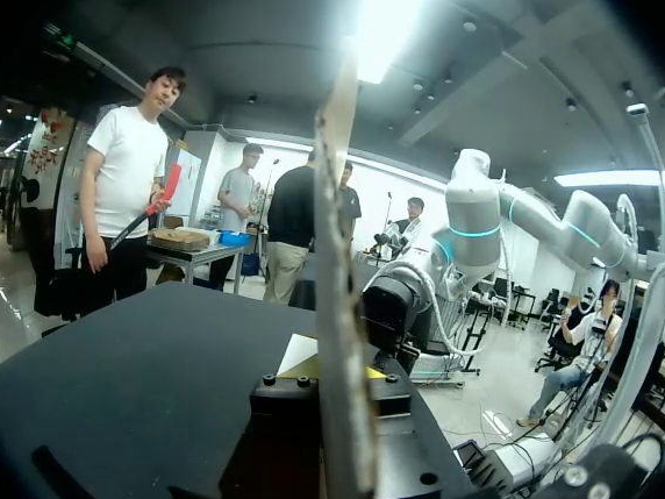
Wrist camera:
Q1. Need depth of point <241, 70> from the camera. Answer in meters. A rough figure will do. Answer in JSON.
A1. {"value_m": 2.83}

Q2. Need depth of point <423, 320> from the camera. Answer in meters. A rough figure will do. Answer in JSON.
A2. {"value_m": 1.24}

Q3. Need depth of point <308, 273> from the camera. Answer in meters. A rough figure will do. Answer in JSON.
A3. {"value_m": 1.32}

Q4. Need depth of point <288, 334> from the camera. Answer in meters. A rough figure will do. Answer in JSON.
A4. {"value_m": 0.54}

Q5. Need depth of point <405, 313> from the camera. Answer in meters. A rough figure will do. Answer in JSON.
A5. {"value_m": 0.32}

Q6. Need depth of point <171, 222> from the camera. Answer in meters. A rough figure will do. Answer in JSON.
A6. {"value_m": 1.69}

